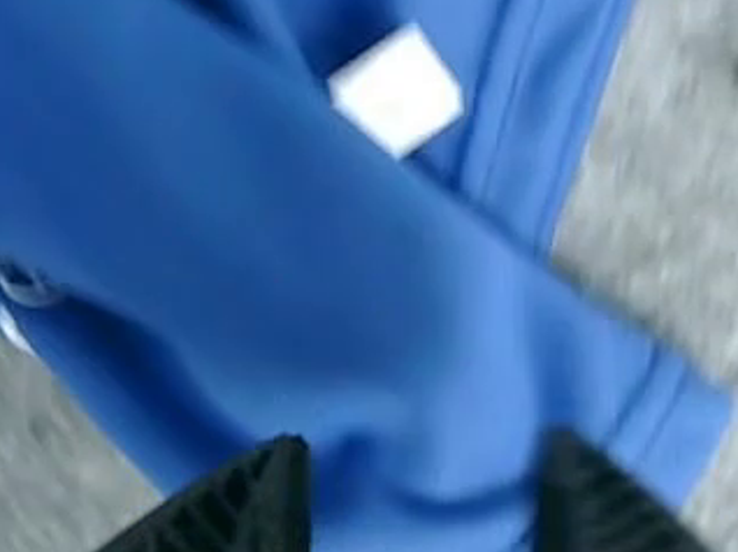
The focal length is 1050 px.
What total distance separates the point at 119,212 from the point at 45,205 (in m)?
0.013

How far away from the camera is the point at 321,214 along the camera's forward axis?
18.4 cm

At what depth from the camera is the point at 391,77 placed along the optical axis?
0.183 metres

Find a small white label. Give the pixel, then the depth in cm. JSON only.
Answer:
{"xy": [395, 91], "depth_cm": 18.4}

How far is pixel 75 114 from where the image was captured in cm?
18.8

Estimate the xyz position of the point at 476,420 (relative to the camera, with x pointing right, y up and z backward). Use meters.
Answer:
(0.019, -0.025, -0.181)

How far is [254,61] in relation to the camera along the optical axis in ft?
0.605

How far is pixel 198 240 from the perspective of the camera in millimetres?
186

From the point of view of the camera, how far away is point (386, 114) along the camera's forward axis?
0.184m

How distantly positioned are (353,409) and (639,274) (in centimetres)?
5.7

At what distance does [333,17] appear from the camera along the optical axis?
7.38 inches

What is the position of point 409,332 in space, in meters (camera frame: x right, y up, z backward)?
(0.007, -0.010, -0.181)

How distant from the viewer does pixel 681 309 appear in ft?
0.618

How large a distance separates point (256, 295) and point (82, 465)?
0.046 m
